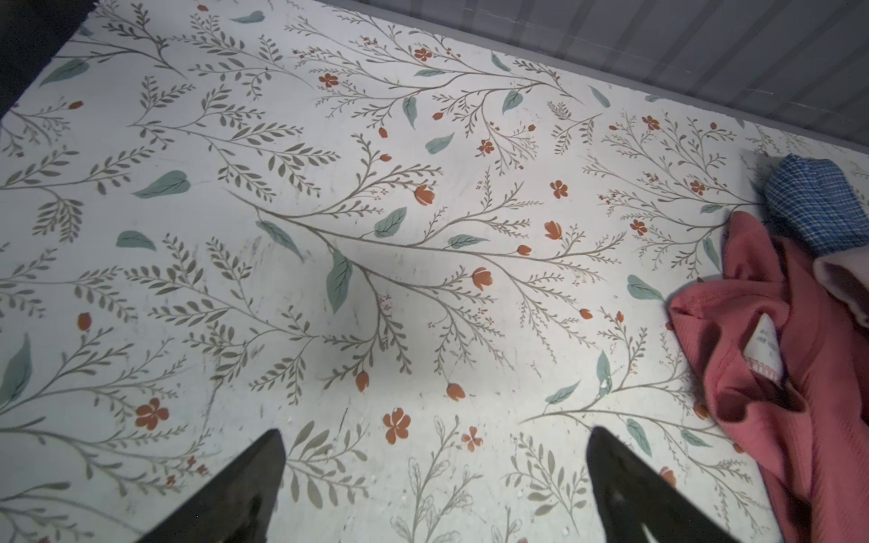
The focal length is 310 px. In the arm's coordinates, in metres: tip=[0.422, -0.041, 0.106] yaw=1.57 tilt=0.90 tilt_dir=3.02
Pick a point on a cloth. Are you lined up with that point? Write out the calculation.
Cloth: pixel (789, 413)
Where the gripper would land if lowered vertically: (407, 434)
Gap right in the image: about 0.232 m
Gap up in the image: about 0.008 m
Image right, in the arm's axes = (cos(yaw), sin(yaw)) = (cos(1.57), sin(1.57)) = (0.001, 1.000)
Image up, in the arm's axes = (-sin(yaw), cos(yaw)) = (-1.000, 0.001)
Move = gap right * image right + gap up * image up = 0.232 * (0.001, 1.000) + 0.008 * (-1.000, 0.001) = (-0.008, 0.232) m
Goal = tip + move = (0.422, -0.041) + (-0.008, 0.232) = (0.414, 0.191) m
Length of the move = sqrt((-0.008)^2 + 0.232^2) = 0.232 m
Lined up (within 0.02 m)? 0.232 >= 0.02, so no
